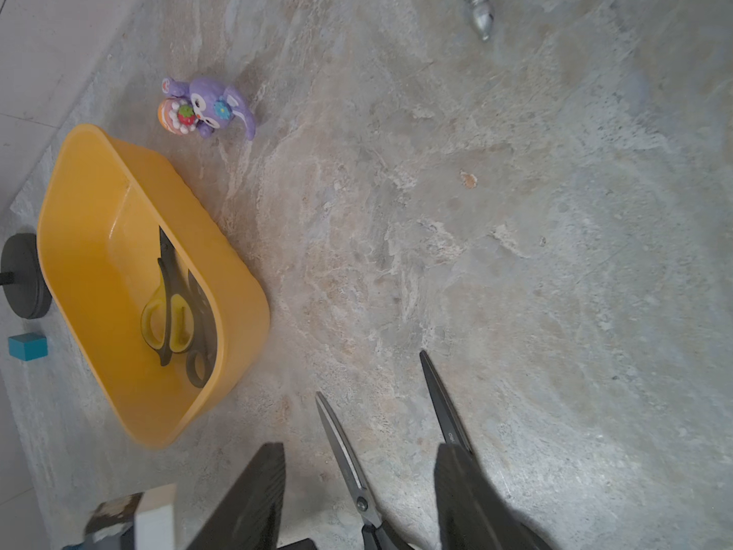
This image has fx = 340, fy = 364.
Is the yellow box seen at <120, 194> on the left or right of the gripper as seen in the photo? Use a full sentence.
Relative to my fingers, the yellow box seen at <120, 194> is on my left.
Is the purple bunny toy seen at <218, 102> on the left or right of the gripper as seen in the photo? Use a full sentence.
Relative to my fingers, the purple bunny toy seen at <218, 102> is on my left.
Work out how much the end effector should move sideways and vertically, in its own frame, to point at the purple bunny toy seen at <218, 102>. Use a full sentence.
The sideways and vertical offset from the gripper's axis to the purple bunny toy seen at <218, 102> is 111 mm left and 71 mm up.
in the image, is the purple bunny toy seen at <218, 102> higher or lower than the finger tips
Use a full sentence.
The purple bunny toy seen at <218, 102> is higher in the image.
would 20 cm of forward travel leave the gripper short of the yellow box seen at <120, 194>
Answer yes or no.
yes
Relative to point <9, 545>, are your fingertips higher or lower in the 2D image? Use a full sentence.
The fingertips are higher in the 2D image.
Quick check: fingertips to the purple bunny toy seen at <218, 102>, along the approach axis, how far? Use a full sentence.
In the gripper's forward direction, the gap from the tips to the purple bunny toy seen at <218, 102> measures 225 mm.
